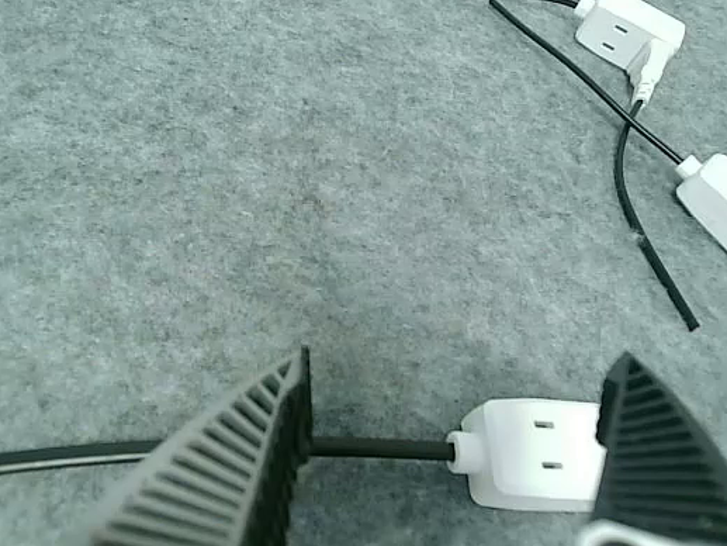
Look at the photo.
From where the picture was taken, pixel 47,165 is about 0.204 metres away.
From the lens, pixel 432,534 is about 0.181 metres away.
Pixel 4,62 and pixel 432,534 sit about 0.208 metres from each other.
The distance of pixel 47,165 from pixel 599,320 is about 0.202 metres.
